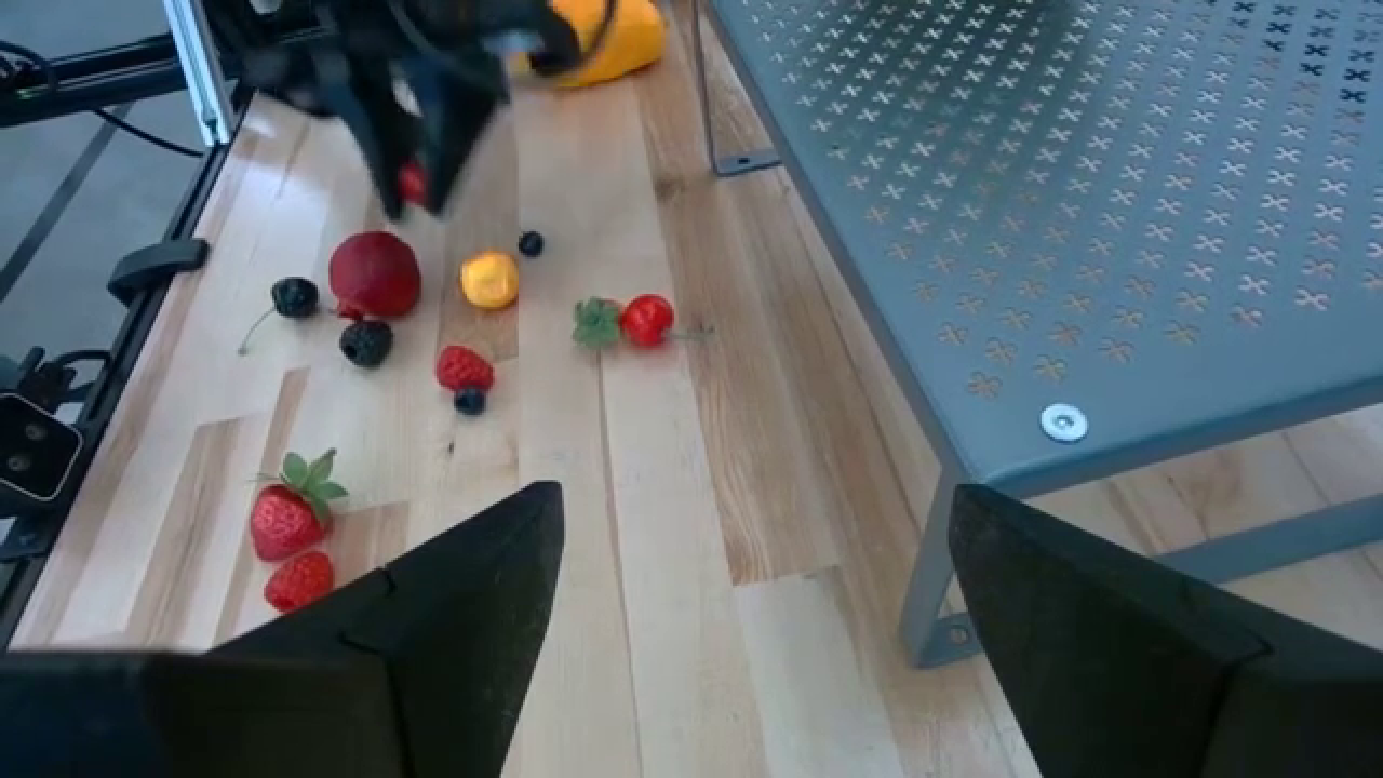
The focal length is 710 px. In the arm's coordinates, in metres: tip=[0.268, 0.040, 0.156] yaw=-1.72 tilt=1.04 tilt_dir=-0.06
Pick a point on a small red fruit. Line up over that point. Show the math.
Small red fruit: pixel (299, 584)
Spot straight below the gripper: (797, 750)
Error right in the picture ≈ -0.194 m
Error up in the picture ≈ 0.062 m
Picture right, in the arm's axes = (cos(yaw), sin(yaw)) = (cos(-1.72), sin(-1.72)) = (-0.149, -0.989)
Picture up, in the arm's axes = (-sin(yaw), cos(yaw)) = (0.989, -0.149)
Move = error right · picture right + error up · picture up = -0.194 · (-0.149, -0.989) + 0.062 · (0.989, -0.149) = (0.090, 0.183) m
Target = tip + move = (0.268, 0.040) + (0.090, 0.183) = (0.358, 0.223) m
Distance to move = √(0.090² + 0.183²) = 0.204 m
Lined up before moving (within 0.02 m)? 0.204 ≥ 0.02, so no
